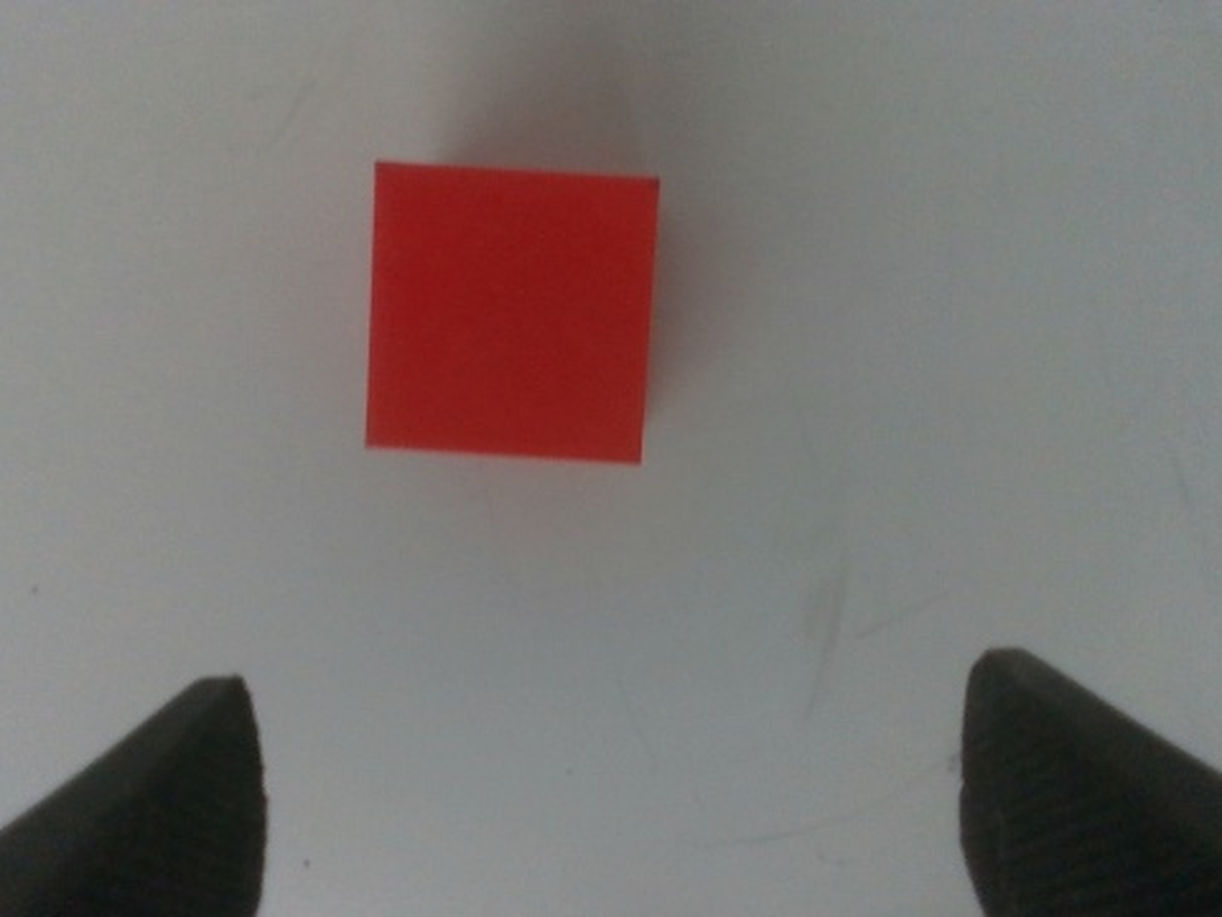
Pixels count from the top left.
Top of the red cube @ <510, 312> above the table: 5.3 centimeters
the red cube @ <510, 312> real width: 4.7 centimeters
